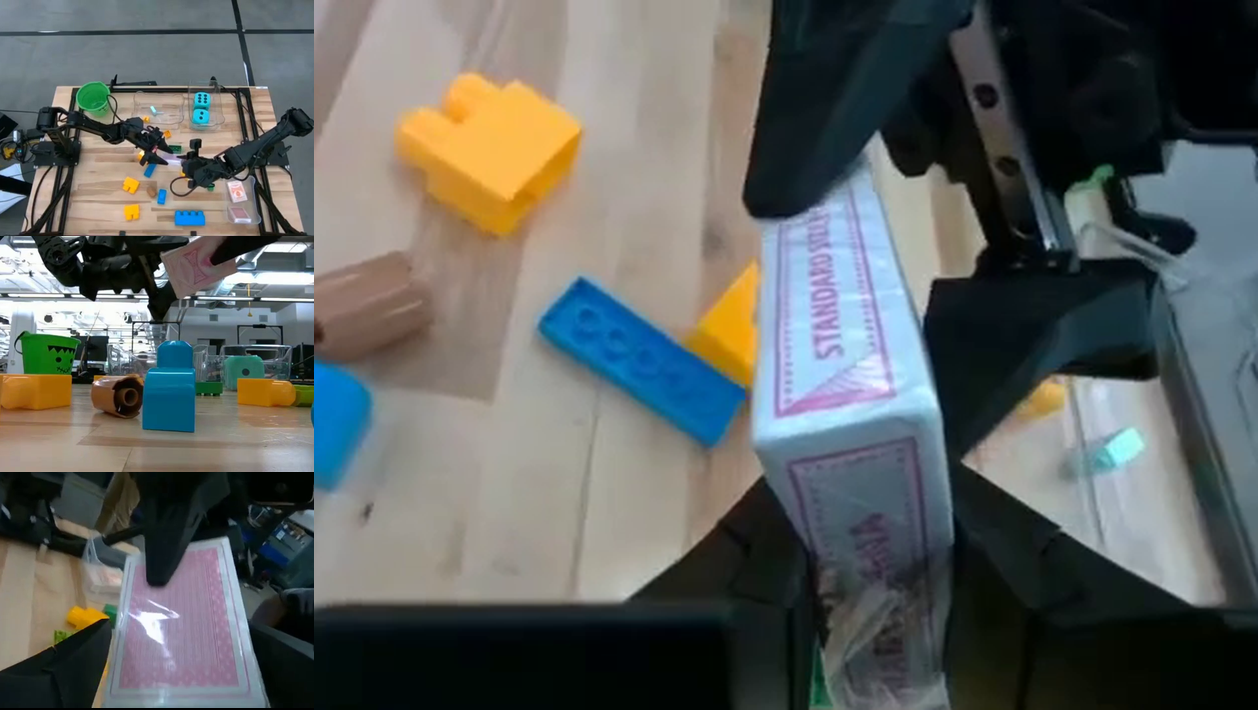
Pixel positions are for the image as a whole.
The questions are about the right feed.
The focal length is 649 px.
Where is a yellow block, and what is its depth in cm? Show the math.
Pixel: (491, 147)
Endpoints: (440, 202), (529, 87)
Size in the image = sqrt((529 - 440)^2 + (202 - 87)^2) = 145 px
Actual size ≈ 7.1 cm
Distance from the camera = focal length * actual size / size in the image = 649 * 7.1 / 145 = 31.8 cm
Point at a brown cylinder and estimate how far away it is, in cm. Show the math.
Pixel: (355, 302)
Endpoints: (344, 268), (372, 353)
Size in the image = sqrt((372 - 344)^2 + (353 - 268)^2) = 89 px
Actual size ≈ 3.3 cm
Distance from the camera = focal length * actual size / size in the image = 649 * 3.3 / 89 = 24.1 cm
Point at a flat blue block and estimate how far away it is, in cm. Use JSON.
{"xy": [644, 359], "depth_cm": 30.3}
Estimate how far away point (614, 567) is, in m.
0.269
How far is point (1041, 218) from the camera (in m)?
0.179
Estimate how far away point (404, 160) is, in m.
0.300
